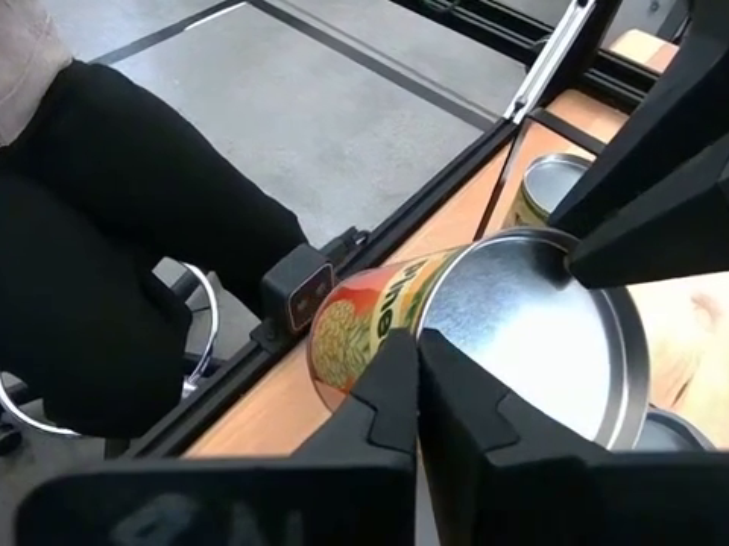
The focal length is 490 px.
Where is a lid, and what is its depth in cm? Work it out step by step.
Pixel: (550, 332)
Edges: (459, 256), (647, 387)
Apparent span = sqrt((647 - 459)^2 + (387 - 256)^2) = 229 px
Physical span: about 6.2 cm
Distance = focal length * physical span / apparent span = 490 * 6.2 / 229 = 13.3 cm
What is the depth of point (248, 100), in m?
1.741
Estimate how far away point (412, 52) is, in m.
1.987
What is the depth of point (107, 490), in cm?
3.3
